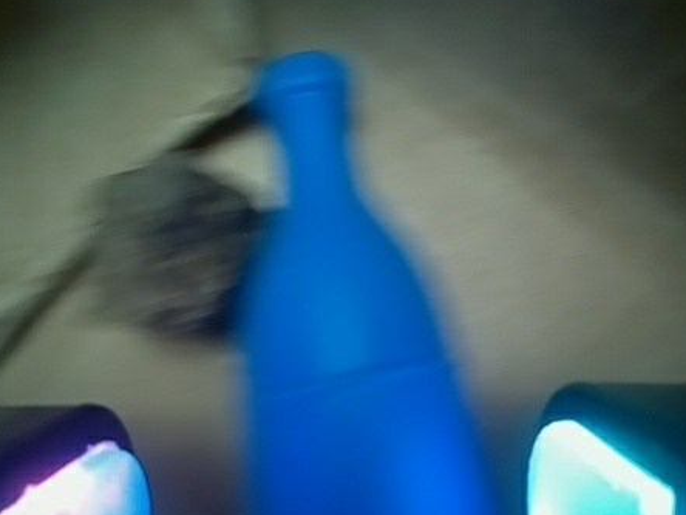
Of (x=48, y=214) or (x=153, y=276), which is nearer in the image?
(x=153, y=276)

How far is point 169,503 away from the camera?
9.1 cm

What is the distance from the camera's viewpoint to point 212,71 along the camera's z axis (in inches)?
3.81

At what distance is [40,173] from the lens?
0.325ft

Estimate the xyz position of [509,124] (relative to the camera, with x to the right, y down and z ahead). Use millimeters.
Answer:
(30, -24, 93)

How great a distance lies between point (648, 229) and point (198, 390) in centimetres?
8.5

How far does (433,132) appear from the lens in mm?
95

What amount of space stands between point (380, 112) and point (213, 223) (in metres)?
0.041

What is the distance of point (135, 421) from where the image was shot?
92mm

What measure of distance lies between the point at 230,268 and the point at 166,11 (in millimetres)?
62

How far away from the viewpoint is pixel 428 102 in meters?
0.095

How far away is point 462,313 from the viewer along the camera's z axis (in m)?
0.092

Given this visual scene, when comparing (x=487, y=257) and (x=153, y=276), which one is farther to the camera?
(x=487, y=257)

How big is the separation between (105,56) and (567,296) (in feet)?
0.332

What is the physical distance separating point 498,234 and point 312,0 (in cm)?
5.7

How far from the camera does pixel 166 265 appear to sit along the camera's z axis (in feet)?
0.234

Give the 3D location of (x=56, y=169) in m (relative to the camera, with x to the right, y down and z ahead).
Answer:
(-0.058, -0.018, 0.099)

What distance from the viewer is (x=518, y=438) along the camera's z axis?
3.50 inches

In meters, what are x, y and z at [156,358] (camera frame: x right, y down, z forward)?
(-0.035, 0.019, 0.093)

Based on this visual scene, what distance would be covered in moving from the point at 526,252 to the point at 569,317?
0.013 metres
